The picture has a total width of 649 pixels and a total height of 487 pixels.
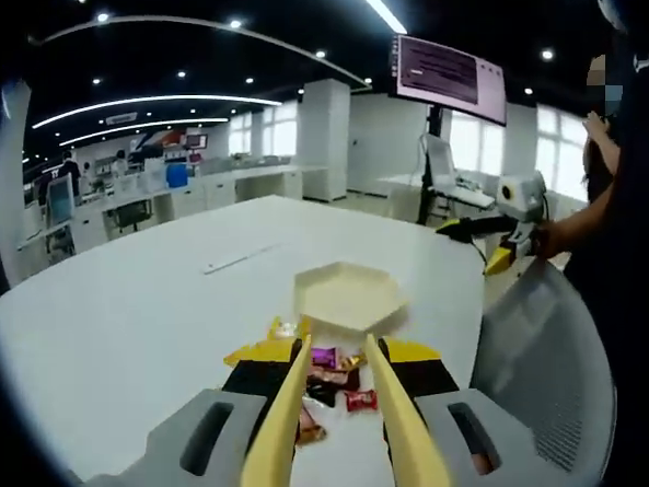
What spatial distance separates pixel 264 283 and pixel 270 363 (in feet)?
1.40

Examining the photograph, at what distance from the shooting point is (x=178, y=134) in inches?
218.62

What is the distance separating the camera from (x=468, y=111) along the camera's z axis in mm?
748

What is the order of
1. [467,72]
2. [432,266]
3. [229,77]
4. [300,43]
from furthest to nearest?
1. [229,77]
2. [300,43]
3. [467,72]
4. [432,266]

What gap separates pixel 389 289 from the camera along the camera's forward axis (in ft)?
1.47

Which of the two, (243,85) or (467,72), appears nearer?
(467,72)

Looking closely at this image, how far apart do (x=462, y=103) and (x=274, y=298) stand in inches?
41.10

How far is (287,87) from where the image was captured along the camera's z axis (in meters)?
4.48

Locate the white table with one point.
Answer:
(134, 321)

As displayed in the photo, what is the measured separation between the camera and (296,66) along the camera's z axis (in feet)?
11.55

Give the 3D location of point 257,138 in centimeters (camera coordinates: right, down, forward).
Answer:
(-192.4, -295.8, 589.4)

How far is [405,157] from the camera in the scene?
4244mm

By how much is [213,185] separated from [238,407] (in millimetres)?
2600

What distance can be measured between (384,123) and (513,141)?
2.72 metres

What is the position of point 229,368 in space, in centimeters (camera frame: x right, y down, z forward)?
(-13.9, 17.8, 27.7)

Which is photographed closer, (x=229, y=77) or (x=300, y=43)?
(x=300, y=43)

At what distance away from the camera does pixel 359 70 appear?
11.745 ft

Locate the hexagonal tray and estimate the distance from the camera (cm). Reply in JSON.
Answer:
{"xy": [347, 293], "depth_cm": 45.6}

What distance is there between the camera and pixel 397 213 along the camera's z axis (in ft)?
8.50
